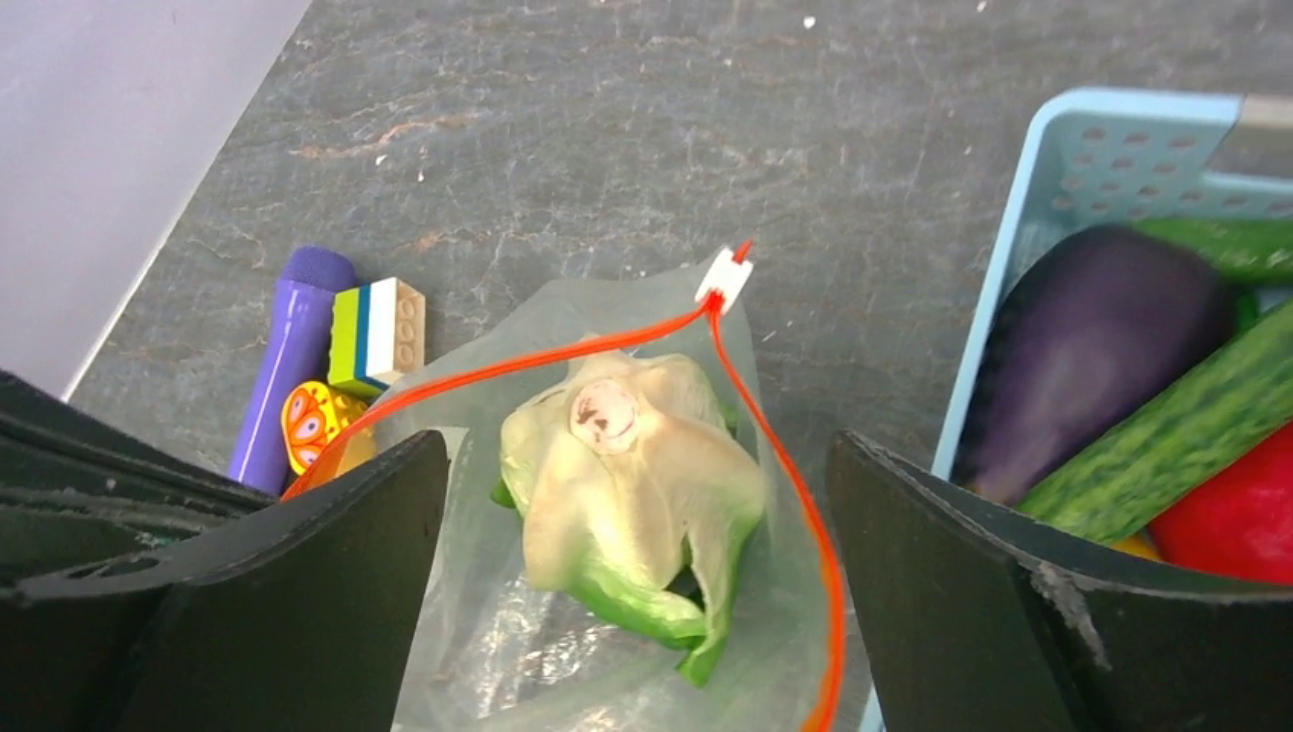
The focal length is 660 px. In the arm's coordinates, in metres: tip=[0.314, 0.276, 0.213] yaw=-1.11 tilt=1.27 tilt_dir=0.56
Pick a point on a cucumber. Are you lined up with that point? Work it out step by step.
Cucumber: at (1223, 407)
Spot straight below the gripper: (764, 537)
Gap right in the picture ≈ 0.162 m
Gap up in the picture ≈ 0.025 m
Picture right, in the arm's axes = (cos(yaw), sin(yaw)) = (cos(-1.11), sin(-1.11)) = (0.445, -0.896)
Picture up, in the arm's axes = (-sin(yaw), cos(yaw)) = (0.896, 0.445)
Move = gap right × picture right + gap up × picture up = 0.162 × (0.445, -0.896) + 0.025 × (0.896, 0.445) = (0.094, -0.134) m
Target = tip + move = (0.314, 0.276) + (0.094, -0.134) = (0.408, 0.142) m
Length of the move = √(0.094² + (-0.134)²) = 0.164 m
Lined up (within 0.02 m)? 0.164 ≥ 0.02, so no
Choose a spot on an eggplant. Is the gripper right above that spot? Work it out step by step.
Eggplant: at (1115, 313)
Spot straight below the gripper: (764, 537)
Gap right in the picture ≈ 0.145 m
Gap up in the picture ≈ 0.067 m
Picture right, in the arm's axes = (cos(yaw), sin(yaw)) = (cos(-1.11), sin(-1.11)) = (0.445, -0.896)
Picture up, in the arm's axes = (-sin(yaw), cos(yaw)) = (0.896, 0.445)
Move = gap right × picture right + gap up × picture up = 0.145 × (0.445, -0.896) + 0.067 × (0.896, 0.445) = (0.125, -0.100) m
Target = tip + move = (0.314, 0.276) + (0.125, -0.100) = (0.439, 0.176) m
Length of the move = √(0.125² + (-0.100)²) = 0.160 m
Lined up (within 0.02 m)? 0.160 ≥ 0.02, so no
